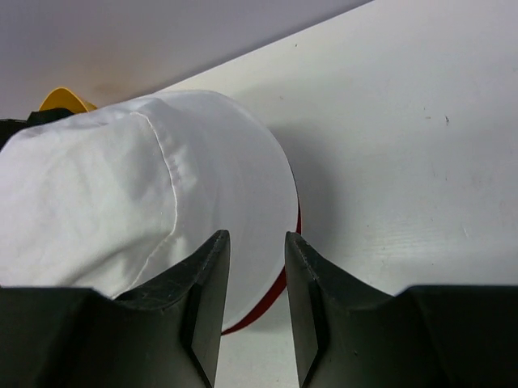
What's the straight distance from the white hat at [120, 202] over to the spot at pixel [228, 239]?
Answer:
7.5cm.
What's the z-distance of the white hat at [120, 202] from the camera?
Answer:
18.2cm.
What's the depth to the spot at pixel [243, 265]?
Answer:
23.6cm.
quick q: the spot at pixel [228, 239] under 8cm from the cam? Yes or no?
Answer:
No.
